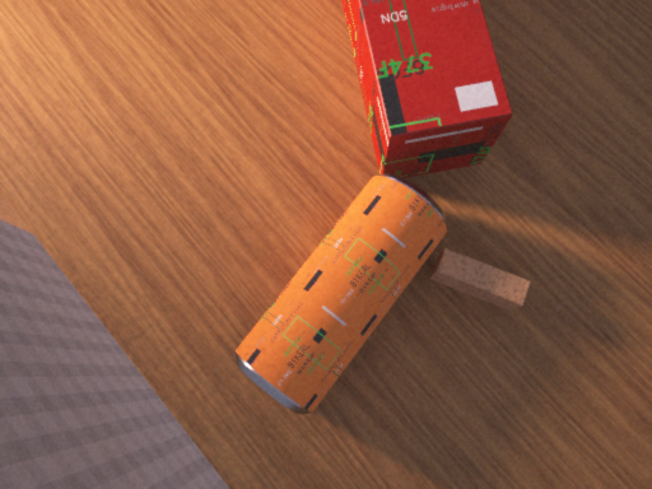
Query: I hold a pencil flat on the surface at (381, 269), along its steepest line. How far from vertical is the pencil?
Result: 65 degrees
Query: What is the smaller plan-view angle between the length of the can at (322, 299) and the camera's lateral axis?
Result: 52 degrees
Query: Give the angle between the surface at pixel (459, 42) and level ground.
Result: 0 degrees
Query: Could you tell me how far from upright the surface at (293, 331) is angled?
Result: 79 degrees
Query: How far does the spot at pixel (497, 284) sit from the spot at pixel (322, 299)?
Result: 100 millimetres
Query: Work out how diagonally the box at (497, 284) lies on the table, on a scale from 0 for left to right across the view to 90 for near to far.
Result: 23 degrees
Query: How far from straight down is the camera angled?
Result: 13 degrees
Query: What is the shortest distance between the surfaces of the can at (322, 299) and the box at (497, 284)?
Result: 4 millimetres
